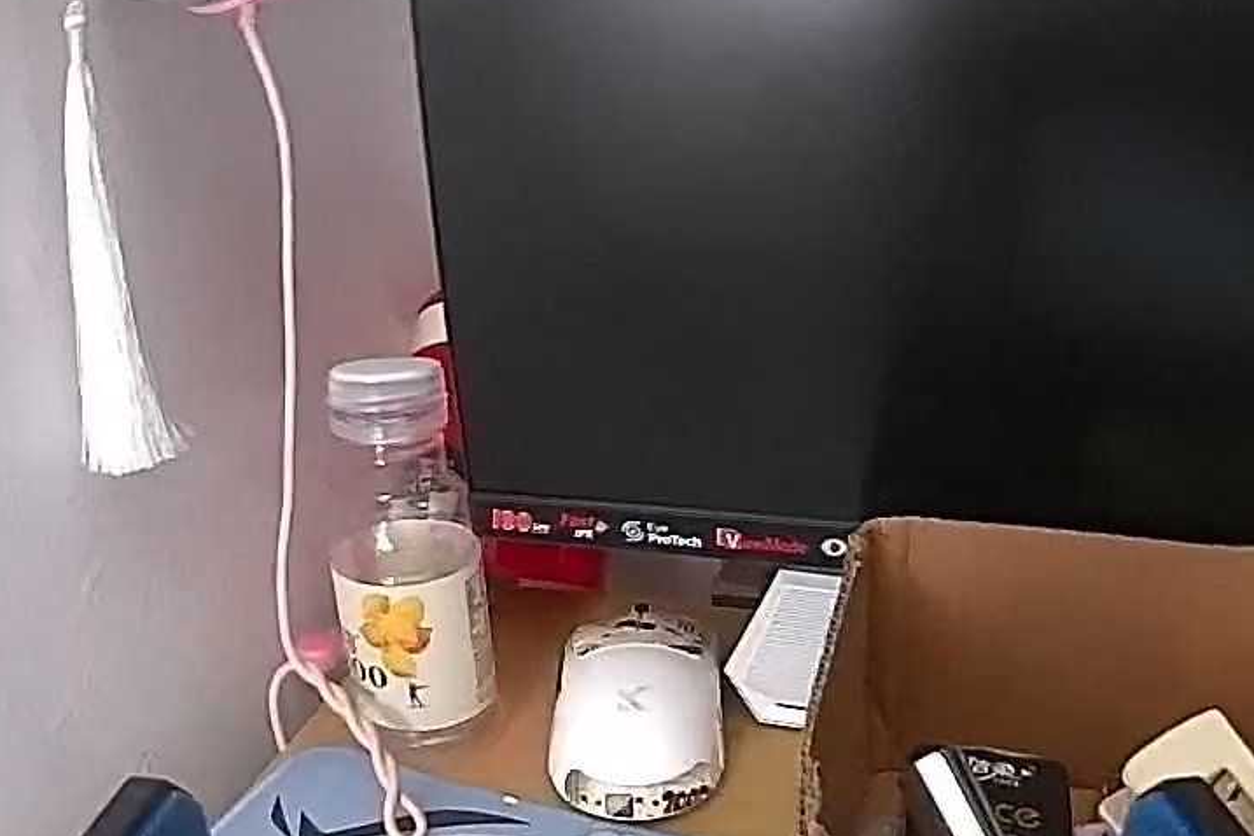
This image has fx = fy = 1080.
The horizontal direction the white tassel must move in the image to reach the white mouse is right.
Looking at the image, the white tassel is positioned relative to the white mouse in this vertical direction: up.
